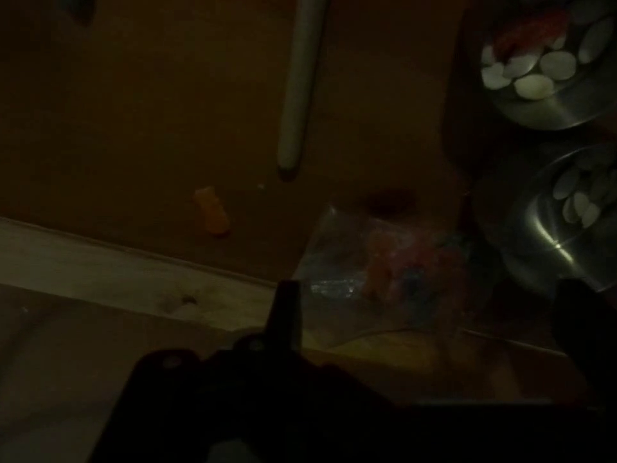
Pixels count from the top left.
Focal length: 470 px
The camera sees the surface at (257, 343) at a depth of 0.116 m.
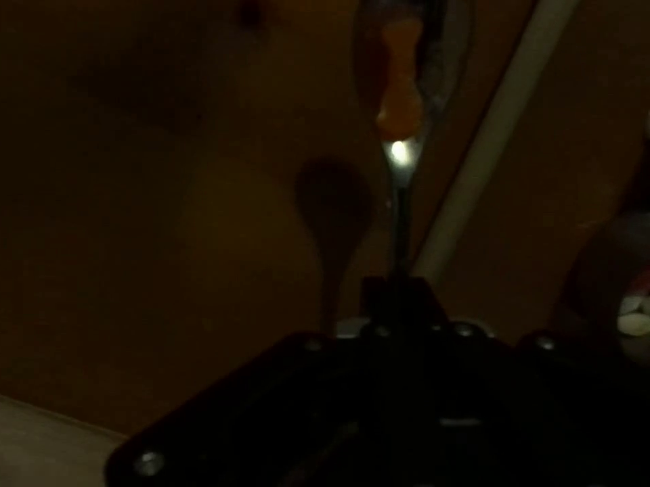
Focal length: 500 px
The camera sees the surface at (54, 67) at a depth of 0.180 m.
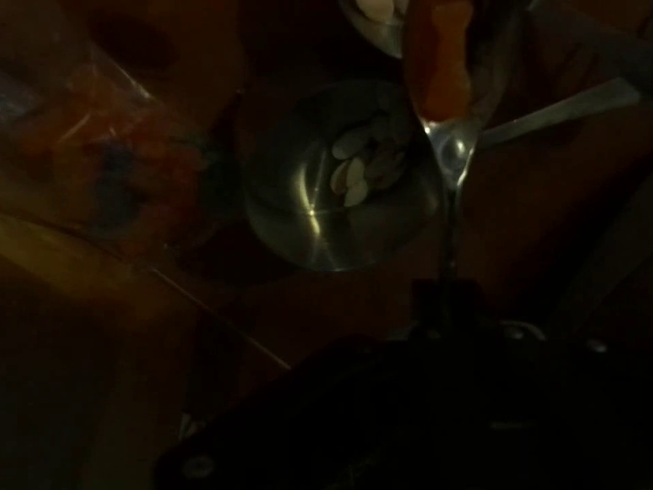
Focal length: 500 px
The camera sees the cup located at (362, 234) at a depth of 0.221 m.
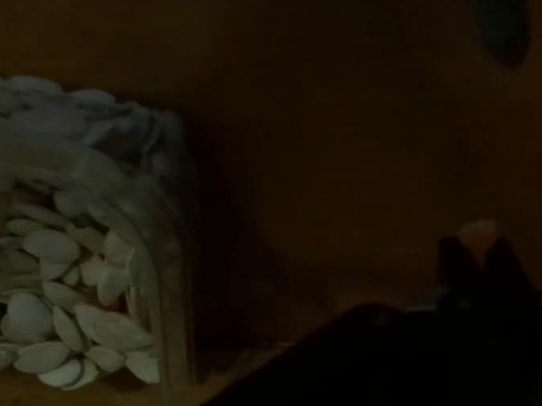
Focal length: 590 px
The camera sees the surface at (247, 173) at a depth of 0.211 m.
